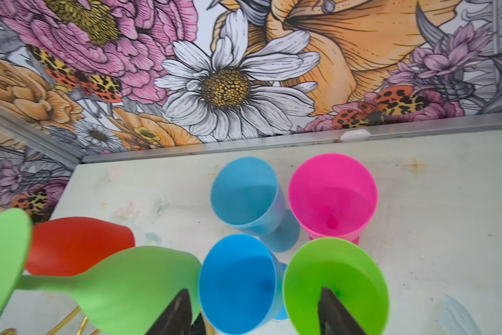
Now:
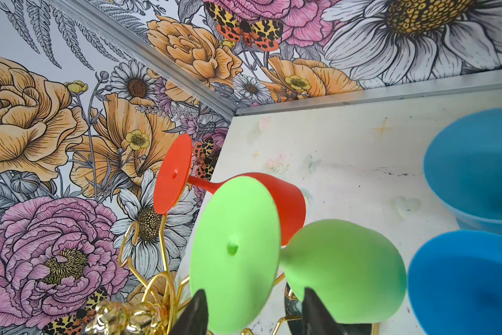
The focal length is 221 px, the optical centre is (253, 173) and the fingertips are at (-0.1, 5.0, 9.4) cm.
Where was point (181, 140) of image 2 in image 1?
out of view
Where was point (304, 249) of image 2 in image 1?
[96, 275]
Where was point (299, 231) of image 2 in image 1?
[101, 261]
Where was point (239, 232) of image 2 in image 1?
out of view
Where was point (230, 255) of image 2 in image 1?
out of view
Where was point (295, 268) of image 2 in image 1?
[79, 293]
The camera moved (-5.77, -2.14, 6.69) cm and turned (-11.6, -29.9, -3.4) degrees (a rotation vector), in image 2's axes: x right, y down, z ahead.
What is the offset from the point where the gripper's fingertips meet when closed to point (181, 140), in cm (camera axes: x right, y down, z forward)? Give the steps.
In image 1: out of view, so can't triangulate
Estimated depth ≈ 21.9 cm
Right of the camera ≈ -7.2 cm
Down from the camera ≈ -3.1 cm
From the fingertips = (right, down, depth) - fingertips = (-7.2, -3.1, 21.9) - (-0.1, 5.0, 9.4) = (-7.1, -8.1, 12.5) cm
Would closing now pinch that exact spot? no
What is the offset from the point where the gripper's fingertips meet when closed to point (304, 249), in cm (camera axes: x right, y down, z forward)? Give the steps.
In image 1: (96, 275)
Lens distortion: small
Without the rotation = (96, 275) rotated by (11.6, 29.9, 3.4) degrees = (233, 207)
Parallax in x = 233 - 304 = -71 px
Pixels from centre = 233 - 253 = -20 px
Depth = (focal length × move right - pixels from centre × move ahead) / parallax = (221 × (-5.77) - (-20) × 6.69) / (-71) = (-1275.17 - (-133.8)) / (-71) = -1141.37 / (-71) = 16.1 cm
Right of the camera ≈ 3.7 cm
Down from the camera ≈ 5.1 cm
From the fingertips = (right, down, depth) - fingertips = (3.7, 5.1, 16.1) - (-0.1, 5.0, 9.4) = (3.8, 0.1, 6.7) cm
Would closing now pinch that exact spot? no
